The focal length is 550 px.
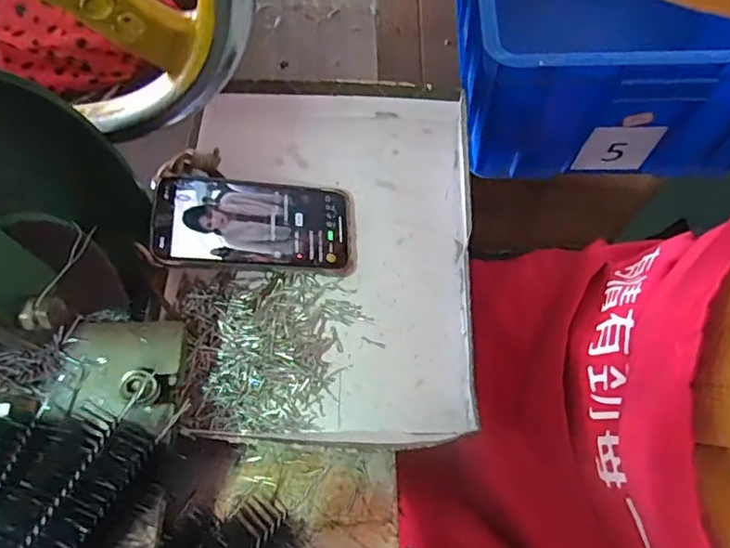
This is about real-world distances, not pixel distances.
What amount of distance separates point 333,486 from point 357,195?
0.233 metres

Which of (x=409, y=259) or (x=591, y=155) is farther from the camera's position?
(x=591, y=155)

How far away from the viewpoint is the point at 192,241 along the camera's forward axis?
0.409 m

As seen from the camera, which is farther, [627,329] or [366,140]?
[366,140]

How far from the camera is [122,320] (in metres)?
0.377

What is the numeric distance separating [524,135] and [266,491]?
0.534 m

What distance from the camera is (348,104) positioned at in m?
0.502

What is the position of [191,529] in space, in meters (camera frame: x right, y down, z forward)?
(-0.106, 0.156, 0.341)

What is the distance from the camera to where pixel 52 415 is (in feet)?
1.105

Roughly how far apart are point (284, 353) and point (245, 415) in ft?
0.168

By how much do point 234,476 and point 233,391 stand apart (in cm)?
5.8

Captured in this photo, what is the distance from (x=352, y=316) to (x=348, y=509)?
138 mm

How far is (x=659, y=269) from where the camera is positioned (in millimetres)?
394

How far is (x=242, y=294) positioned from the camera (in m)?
0.431

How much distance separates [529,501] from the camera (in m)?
0.429

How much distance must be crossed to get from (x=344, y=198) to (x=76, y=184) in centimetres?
19.5

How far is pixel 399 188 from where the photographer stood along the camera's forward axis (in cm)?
47.8

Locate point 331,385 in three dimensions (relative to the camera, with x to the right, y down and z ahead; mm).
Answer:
(-24, 82, 406)

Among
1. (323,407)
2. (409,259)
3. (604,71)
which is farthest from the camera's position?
(604,71)

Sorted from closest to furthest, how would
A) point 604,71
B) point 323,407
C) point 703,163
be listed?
point 323,407 < point 604,71 < point 703,163

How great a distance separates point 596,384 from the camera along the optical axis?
0.378 meters

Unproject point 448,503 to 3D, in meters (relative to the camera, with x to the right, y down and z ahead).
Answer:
(0.073, 0.201, 0.479)

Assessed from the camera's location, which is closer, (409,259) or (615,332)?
(615,332)
